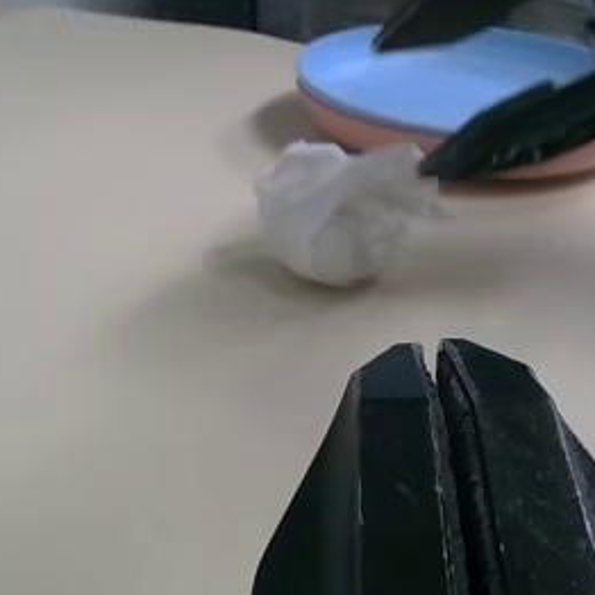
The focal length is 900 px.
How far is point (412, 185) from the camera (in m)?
0.308
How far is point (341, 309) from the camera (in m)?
0.315
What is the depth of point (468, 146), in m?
0.304
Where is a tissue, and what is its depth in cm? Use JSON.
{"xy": [334, 210], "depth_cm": 30.3}
